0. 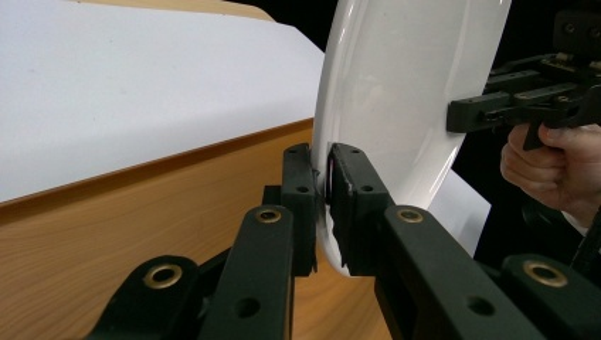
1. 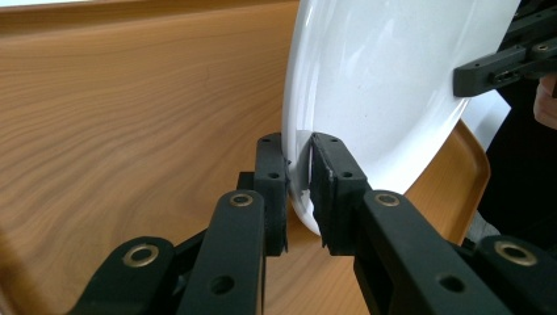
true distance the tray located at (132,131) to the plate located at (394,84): 15 cm
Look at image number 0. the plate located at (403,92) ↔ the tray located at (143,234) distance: 18 cm
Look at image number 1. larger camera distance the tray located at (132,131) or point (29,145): The tray located at (132,131)
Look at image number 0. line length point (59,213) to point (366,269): 19 cm
